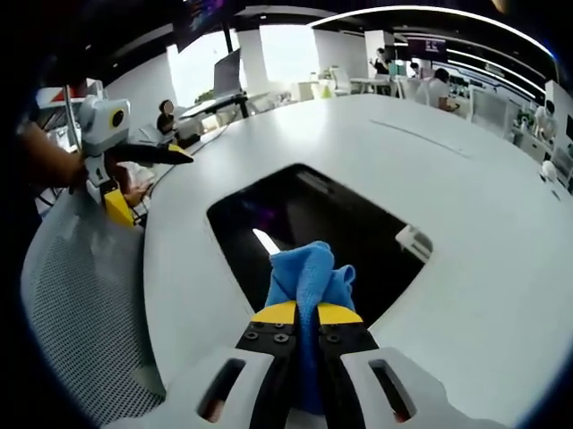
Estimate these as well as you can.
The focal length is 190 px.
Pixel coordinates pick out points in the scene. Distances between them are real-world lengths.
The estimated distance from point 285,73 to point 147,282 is 5496 mm.
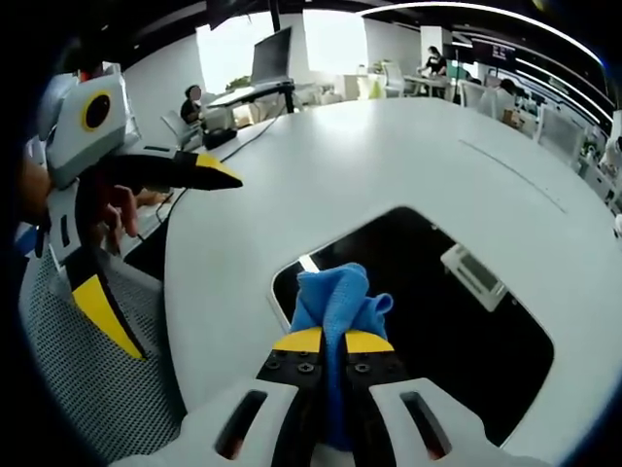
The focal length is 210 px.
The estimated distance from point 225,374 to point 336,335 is 93 mm.
